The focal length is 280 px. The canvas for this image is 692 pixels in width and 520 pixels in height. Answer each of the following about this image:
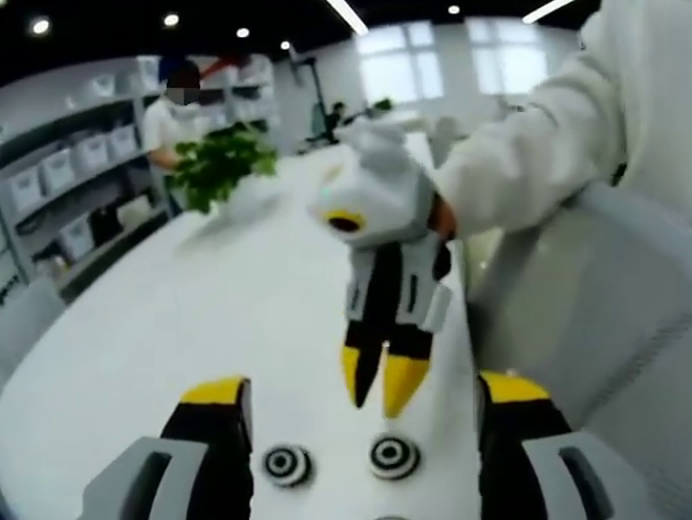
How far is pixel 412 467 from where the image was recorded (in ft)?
0.57

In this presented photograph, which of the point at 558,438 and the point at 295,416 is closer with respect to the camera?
the point at 558,438

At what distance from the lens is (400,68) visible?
12.959ft

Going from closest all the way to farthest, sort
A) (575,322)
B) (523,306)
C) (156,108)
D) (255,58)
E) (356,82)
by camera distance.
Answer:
(575,322)
(523,306)
(156,108)
(255,58)
(356,82)

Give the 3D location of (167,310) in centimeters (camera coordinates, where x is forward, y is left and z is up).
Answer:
(48.2, 35.9, -10.3)

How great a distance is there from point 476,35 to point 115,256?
592.0cm

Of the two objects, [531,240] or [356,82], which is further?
[356,82]

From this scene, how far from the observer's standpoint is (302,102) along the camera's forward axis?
445.9 centimetres

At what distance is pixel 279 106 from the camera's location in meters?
4.54

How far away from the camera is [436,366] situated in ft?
0.87

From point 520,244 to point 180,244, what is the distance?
0.92m

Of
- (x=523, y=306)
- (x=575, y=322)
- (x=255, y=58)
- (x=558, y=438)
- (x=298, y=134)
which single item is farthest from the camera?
(x=298, y=134)

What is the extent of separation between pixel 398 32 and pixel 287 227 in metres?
4.91

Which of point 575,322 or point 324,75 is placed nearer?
point 575,322

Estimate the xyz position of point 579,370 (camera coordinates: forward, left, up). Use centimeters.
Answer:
(14.6, -17.2, -8.5)

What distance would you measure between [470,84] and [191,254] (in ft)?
16.23

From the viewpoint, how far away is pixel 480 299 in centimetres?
31.1

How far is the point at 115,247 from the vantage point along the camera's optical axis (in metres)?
2.00

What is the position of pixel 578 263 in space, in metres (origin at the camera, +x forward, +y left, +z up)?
(0.175, -0.189, -0.005)

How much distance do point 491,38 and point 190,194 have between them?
5.24 metres

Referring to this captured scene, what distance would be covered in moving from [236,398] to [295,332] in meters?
0.28

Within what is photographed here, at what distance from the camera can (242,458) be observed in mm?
73

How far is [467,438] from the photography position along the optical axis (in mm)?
189
